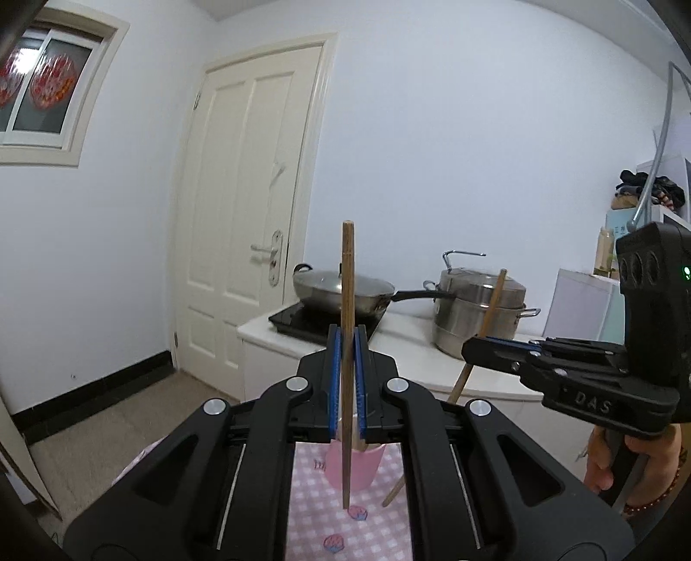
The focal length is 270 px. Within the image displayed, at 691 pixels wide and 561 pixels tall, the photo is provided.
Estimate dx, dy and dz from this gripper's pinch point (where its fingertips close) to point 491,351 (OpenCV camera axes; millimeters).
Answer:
(85, 15, 5)

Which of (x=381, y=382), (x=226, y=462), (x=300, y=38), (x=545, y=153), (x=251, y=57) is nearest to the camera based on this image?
(x=226, y=462)

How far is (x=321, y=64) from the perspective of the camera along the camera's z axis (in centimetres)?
99.9

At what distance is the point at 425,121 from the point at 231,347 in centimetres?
144.0

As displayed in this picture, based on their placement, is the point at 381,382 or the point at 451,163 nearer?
the point at 381,382

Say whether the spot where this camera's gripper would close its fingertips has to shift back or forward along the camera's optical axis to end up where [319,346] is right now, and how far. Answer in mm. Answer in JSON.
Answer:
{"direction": "forward", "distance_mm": 529}

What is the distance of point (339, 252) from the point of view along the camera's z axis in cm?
107.5

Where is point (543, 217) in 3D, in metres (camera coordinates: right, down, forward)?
(0.768, -0.192, 0.832)

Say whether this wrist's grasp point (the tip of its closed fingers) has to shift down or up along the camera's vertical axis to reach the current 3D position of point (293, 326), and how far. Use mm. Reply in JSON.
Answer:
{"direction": "down", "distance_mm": 123}

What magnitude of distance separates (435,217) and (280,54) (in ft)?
3.863

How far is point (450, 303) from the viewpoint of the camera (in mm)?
683

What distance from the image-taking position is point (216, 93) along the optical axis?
46.90 inches

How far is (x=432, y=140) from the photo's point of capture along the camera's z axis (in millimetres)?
925

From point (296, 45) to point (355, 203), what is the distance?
95.6cm

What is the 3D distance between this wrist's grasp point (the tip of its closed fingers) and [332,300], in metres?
0.571

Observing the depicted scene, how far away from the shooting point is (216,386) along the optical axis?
1.395 meters

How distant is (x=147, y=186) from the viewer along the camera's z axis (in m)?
1.165

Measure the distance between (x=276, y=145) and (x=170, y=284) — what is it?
1061 millimetres

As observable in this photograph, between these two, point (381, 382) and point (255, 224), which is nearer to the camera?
point (381, 382)

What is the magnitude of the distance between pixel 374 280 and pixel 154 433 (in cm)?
130.8

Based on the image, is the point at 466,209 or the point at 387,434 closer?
the point at 387,434

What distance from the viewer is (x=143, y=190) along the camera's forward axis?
3.737 ft

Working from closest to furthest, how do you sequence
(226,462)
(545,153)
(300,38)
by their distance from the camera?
(226,462)
(545,153)
(300,38)

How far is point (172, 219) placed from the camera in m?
1.332

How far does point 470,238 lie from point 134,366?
6.405 feet

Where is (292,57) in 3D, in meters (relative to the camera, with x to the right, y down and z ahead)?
(-0.284, -1.075, 1.044)

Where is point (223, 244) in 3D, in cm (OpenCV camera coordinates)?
(-62.7, -10.7, 124.5)
